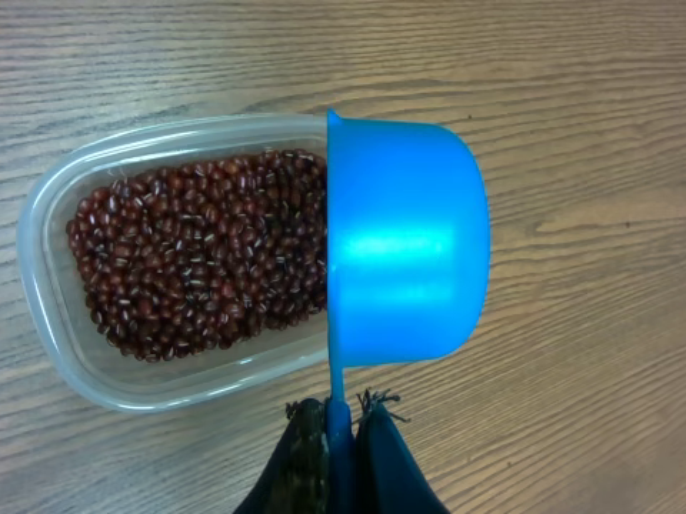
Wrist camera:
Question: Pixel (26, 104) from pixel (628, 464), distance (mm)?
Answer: 557 millimetres

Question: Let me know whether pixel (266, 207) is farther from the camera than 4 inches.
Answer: Yep

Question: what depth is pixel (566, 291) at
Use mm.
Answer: 390 millimetres

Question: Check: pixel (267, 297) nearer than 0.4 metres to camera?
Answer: Yep

